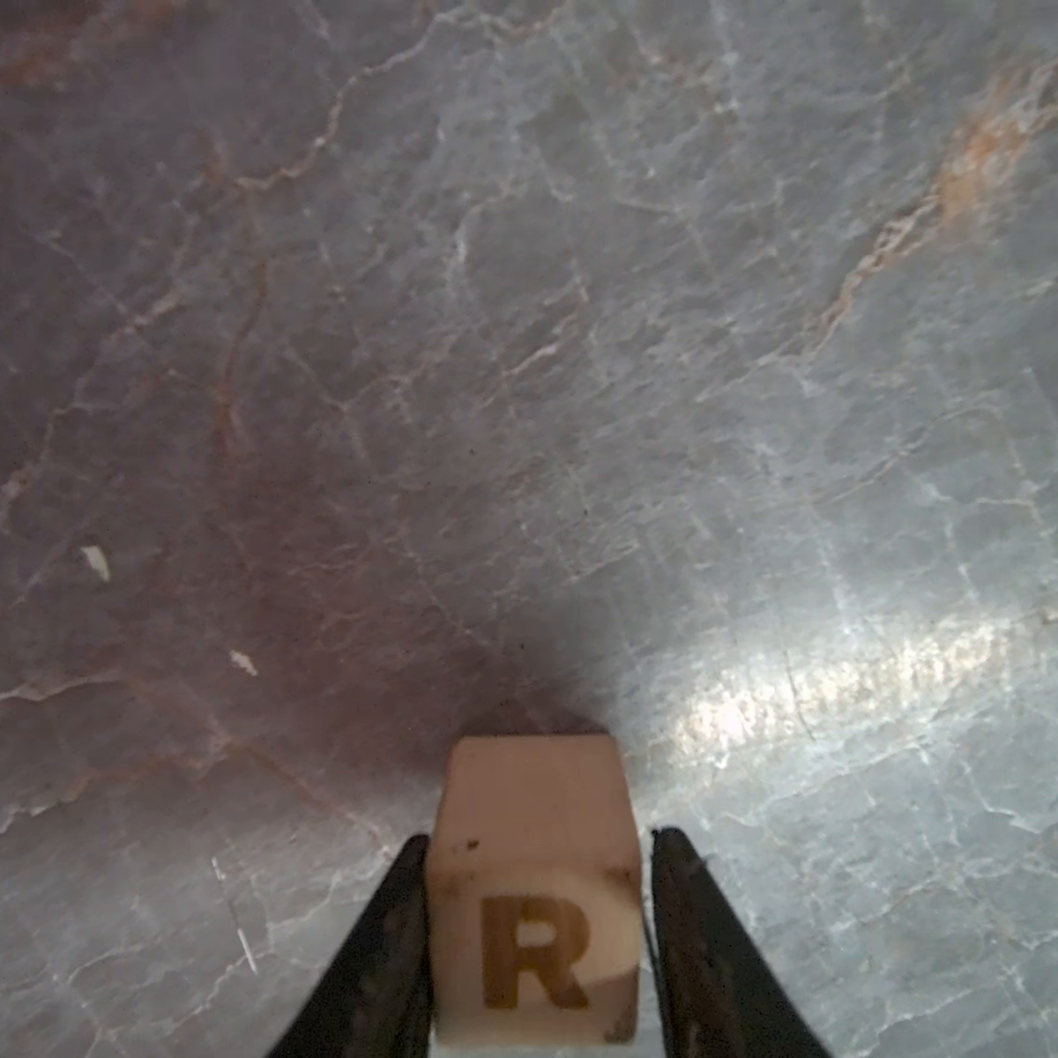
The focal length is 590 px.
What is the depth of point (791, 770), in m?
0.111
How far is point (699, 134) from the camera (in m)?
0.089
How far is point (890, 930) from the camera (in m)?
0.118
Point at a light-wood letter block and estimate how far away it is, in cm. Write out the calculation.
Pixel: (537, 843)
Opposite edges: (428, 890), (640, 890)
Size in the image = 640 - 428 = 212 px
Actual size ≈ 2.9 cm
Distance from the camera = focal length * actual size / size in the image = 590 * 2.9 / 212 = 8.1 cm
